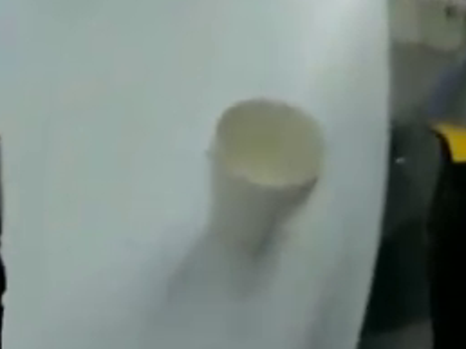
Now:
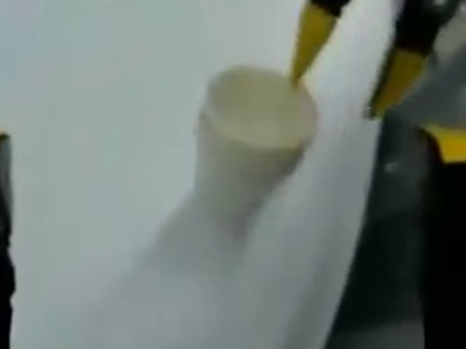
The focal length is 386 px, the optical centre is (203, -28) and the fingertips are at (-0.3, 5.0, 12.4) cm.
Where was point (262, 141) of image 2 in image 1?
[275, 180]
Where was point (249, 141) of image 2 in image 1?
[262, 181]
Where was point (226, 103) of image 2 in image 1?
[237, 143]
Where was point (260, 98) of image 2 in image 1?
[270, 131]
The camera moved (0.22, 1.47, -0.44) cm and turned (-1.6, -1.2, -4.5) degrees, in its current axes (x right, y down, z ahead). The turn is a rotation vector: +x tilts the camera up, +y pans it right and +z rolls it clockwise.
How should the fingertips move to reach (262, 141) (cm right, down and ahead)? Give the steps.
Match in image 1: (275, 180)
Lens distortion: too large to triangulate
Depth ≈ 20.4 cm
Right of the camera ≈ 3.4 cm
Down from the camera ≈ 9.7 cm
From the fingertips = (right, down, depth) − fingertips = (3.4, 9.7, 20.4) − (-0.3, 5.0, 12.4) = (3.7, 4.7, 8.0) cm
If I closed now, would that point be between the fingertips? no
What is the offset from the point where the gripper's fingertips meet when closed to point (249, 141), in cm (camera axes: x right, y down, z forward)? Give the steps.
Match in image 1: (262, 181)
Lens distortion: too large to triangulate
Depth ≈ 20.2 cm
Right of the camera ≈ 2.6 cm
Down from the camera ≈ 9.5 cm
From the fingertips = (right, down, depth) − fingertips = (2.6, 9.5, 20.2) − (-0.3, 5.0, 12.4) = (2.9, 4.5, 7.8) cm
If I closed now, would that point be between the fingertips? no
